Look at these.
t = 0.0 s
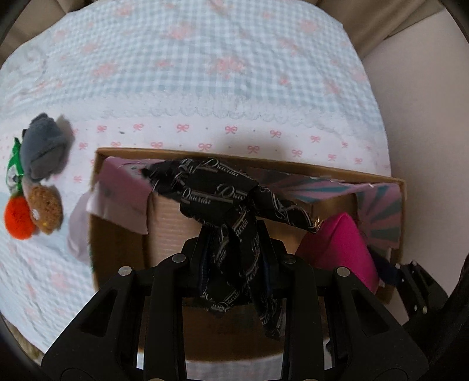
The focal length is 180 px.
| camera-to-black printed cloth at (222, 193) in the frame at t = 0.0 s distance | 8.5 centimeters. |
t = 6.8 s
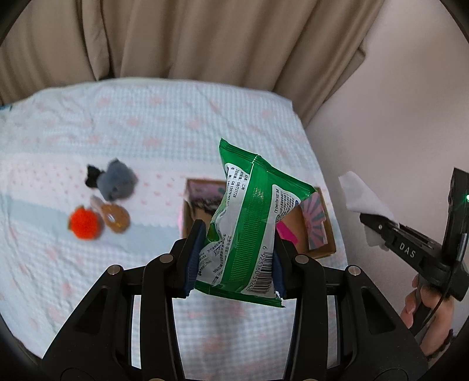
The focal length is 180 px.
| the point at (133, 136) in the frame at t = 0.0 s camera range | 19.9 centimeters. |
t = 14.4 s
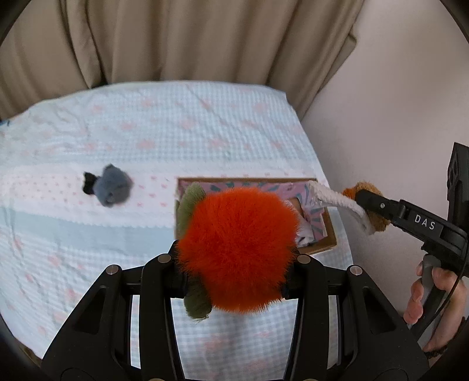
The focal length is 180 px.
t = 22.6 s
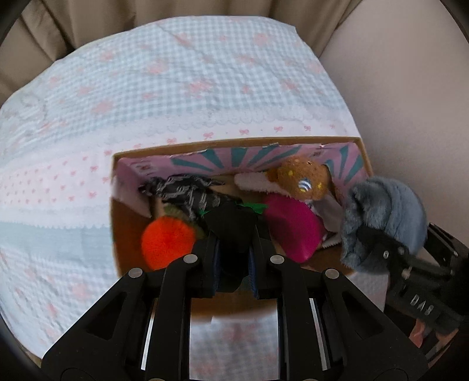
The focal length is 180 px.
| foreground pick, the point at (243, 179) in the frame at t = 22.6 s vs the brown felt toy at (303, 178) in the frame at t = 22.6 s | The brown felt toy at (303, 178) in the frame at t = 22.6 s. |
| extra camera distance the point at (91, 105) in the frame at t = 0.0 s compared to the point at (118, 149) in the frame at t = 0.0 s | 8.8 centimeters. |
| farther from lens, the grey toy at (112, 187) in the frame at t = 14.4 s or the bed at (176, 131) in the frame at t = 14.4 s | The bed. |
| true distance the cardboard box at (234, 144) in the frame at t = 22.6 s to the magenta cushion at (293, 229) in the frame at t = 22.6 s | 11.9 centimeters. |
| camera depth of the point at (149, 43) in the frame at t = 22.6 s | 30.3 centimeters. |
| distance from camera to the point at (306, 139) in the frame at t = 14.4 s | 61.8 centimeters. |
